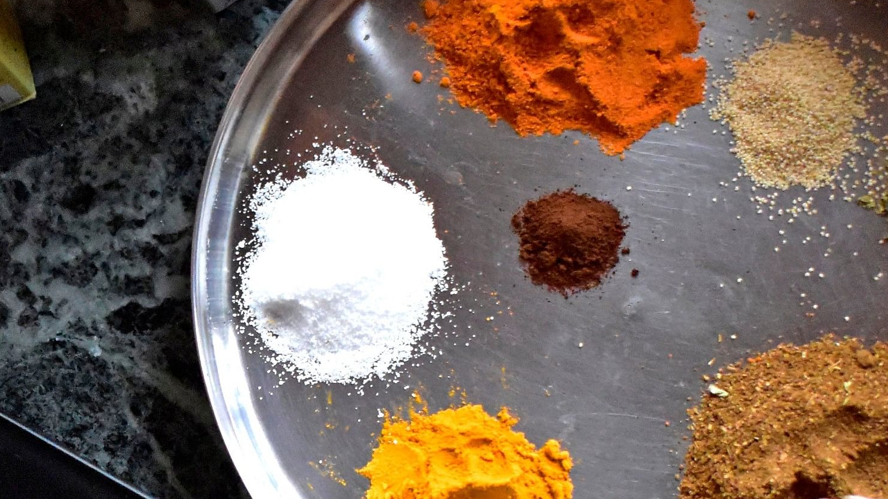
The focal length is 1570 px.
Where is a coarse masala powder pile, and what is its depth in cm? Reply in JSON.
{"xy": [821, 450], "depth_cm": 45.0}
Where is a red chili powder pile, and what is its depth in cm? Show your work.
Position in the image: (567, 35)
Edge pixels: (424, 2), (705, 70)
Span in the image = sqrt((705 - 424)**2 + (70 - 2)**2) = 289 px
Actual span ~ 8.6 cm
Distance = focal length * actual span / span in the image = 1570 * 8.6 / 289 = 46.7 cm
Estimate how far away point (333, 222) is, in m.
0.476
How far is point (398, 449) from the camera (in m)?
0.475
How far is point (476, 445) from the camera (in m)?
0.468
